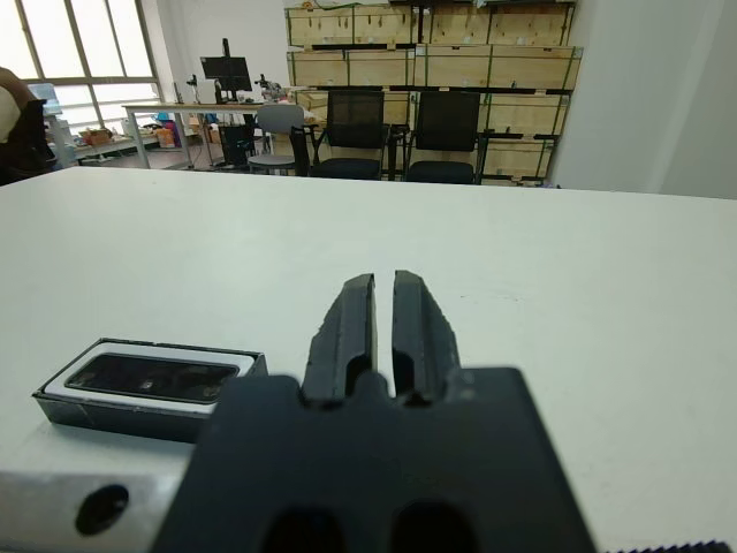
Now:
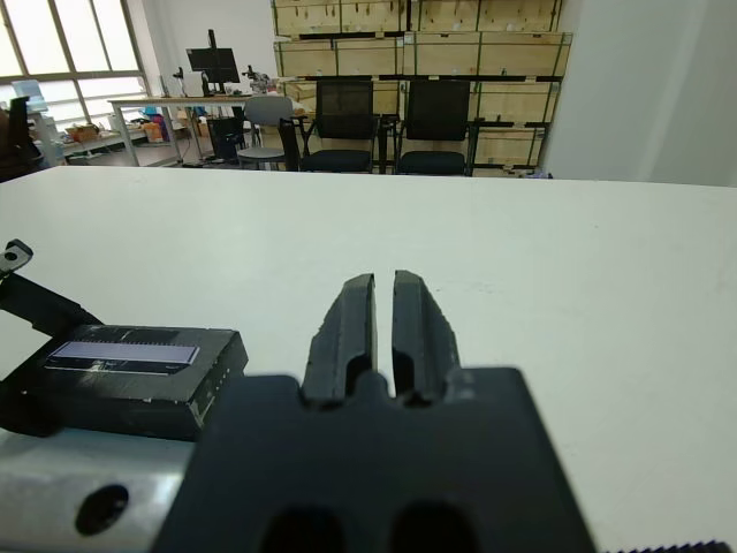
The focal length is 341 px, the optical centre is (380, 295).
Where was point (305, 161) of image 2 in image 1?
[315, 169]
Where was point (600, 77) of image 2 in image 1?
[610, 91]
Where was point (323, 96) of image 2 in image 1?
[334, 105]
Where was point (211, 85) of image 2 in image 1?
[223, 93]
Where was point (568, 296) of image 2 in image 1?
[598, 308]
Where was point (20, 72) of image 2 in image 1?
[36, 75]
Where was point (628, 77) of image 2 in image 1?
[638, 91]
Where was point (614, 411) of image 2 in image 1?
[658, 428]
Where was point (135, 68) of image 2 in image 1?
[149, 75]
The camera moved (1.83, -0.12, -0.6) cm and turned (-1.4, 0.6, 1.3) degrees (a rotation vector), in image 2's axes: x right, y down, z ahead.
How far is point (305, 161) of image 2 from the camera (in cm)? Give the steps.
Match in image 1: (315, 169)
Lens distortion: small
Without the rotation = (315, 169) rotated by (1.4, -0.6, -1.3) degrees = (308, 161)
Shift in x = 308 - 305 = 3 px, too small to triangulate
Depth by eye ≈ 229.7 cm
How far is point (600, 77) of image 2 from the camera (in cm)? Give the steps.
Match in image 1: (610, 91)
Lens distortion: small
Without the rotation = (610, 91) rotated by (1.4, -0.6, -1.3) degrees = (603, 76)
Shift in x = 603 - 600 = 3 px, too small to triangulate
Depth by eye ≈ 215.9 cm
